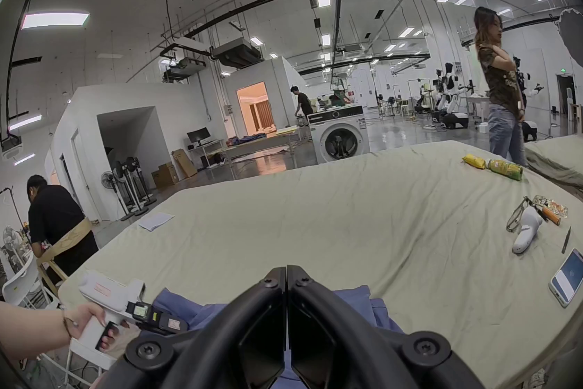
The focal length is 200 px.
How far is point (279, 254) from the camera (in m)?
0.481
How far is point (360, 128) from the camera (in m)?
1.928
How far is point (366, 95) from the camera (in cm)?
730.4
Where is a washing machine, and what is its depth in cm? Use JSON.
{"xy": [338, 129], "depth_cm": 200.6}
